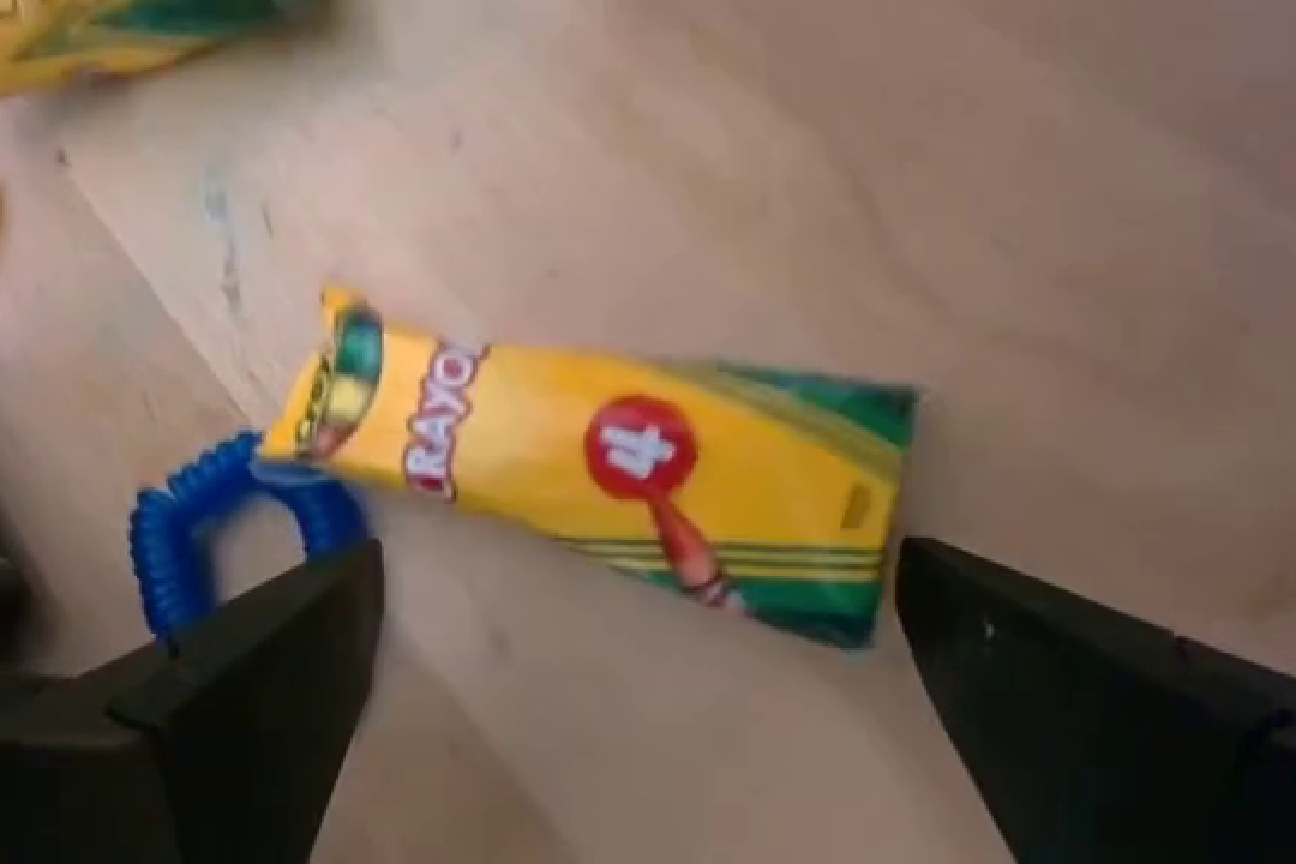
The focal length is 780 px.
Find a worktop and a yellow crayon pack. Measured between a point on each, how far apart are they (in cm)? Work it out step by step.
Worktop: at (1040, 265), depth ≈ 11.6 cm
Yellow crayon pack: at (596, 469), depth ≈ 10.5 cm
Gap across the image ≈ 7.4 cm
Depth gap = 11.6 − 10.5 = 1.1 cm
Straight-line distance = √(gap across the image² + depth gap²) = √(7.4² + 1.1²) = 7.5 cm
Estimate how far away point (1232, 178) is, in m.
0.111
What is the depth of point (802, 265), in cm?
12.7
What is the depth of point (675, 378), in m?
0.106
